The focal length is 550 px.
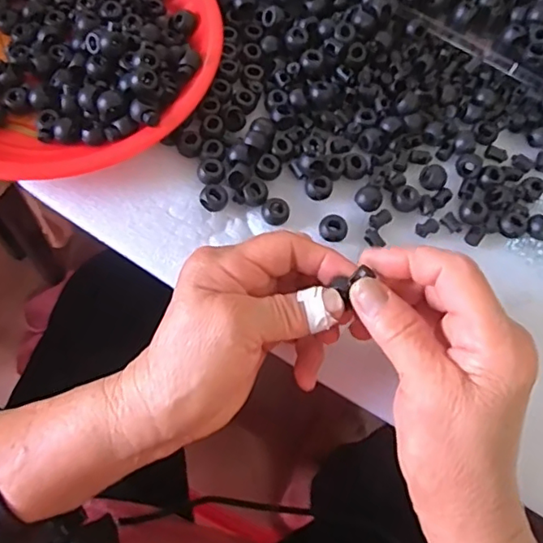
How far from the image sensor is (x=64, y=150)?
0.341 metres

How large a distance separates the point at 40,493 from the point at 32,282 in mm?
849

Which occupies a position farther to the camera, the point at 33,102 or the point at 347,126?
the point at 347,126

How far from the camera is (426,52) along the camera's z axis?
0.406 metres

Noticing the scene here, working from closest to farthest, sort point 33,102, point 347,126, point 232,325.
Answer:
1. point 232,325
2. point 33,102
3. point 347,126

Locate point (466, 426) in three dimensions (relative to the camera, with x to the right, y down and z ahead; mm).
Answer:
(80, 62, 248)

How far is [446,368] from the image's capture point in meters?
0.256

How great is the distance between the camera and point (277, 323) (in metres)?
0.281

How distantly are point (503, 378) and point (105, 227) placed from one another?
0.233 m

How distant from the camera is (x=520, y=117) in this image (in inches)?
15.81

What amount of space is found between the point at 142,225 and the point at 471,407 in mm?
210

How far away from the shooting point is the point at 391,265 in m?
0.285

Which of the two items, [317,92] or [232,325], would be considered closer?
[232,325]

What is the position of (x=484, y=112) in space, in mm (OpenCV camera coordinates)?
(151, -117, 397)

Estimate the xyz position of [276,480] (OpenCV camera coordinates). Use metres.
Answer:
(0.002, 0.345, 1.006)

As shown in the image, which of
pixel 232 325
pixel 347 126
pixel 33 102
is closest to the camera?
pixel 232 325

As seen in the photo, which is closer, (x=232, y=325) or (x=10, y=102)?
(x=232, y=325)

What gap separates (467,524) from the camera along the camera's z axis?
0.261 metres

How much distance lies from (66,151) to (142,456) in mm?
189

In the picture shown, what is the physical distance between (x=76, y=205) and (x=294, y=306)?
155mm

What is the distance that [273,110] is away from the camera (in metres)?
0.372

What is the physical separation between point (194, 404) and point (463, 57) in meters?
0.322

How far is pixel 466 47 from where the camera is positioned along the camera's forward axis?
1.357 feet
